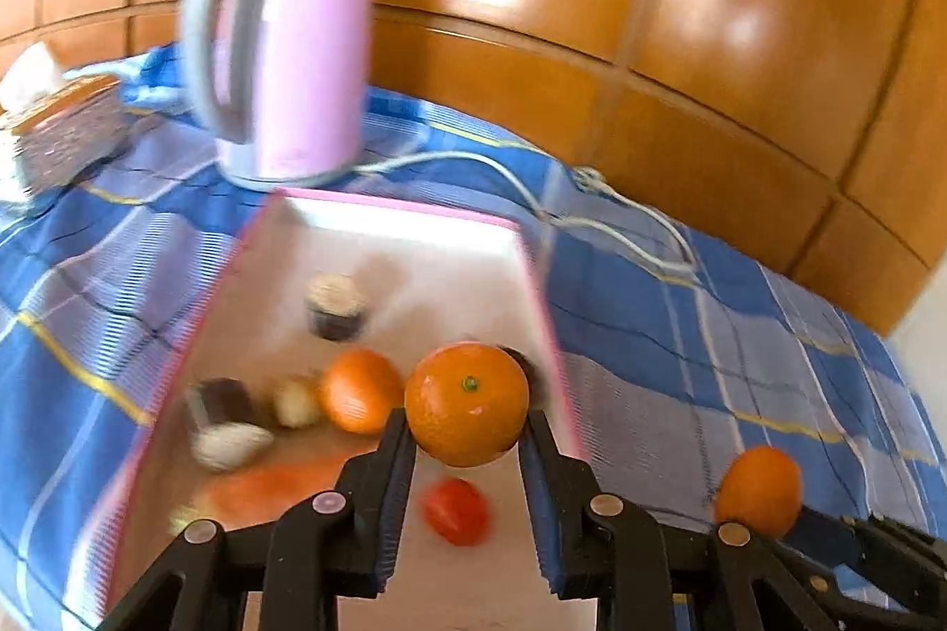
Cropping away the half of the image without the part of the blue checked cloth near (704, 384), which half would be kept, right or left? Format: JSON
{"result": "right"}
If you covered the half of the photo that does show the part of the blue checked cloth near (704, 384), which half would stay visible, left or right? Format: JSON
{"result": "left"}
